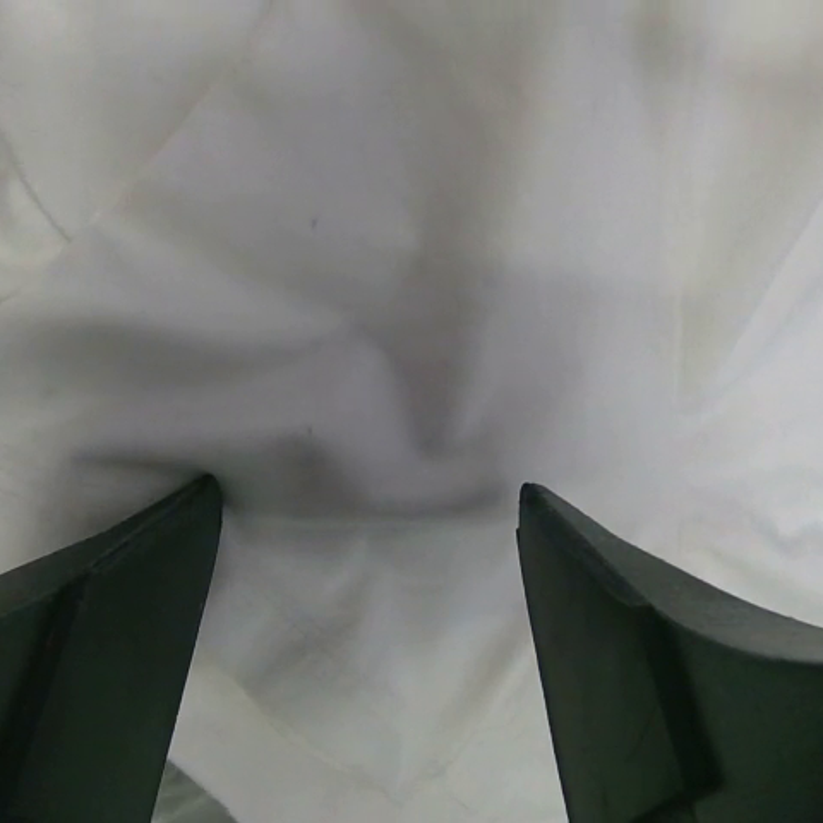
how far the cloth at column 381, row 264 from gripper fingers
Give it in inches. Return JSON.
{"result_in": 2.0}
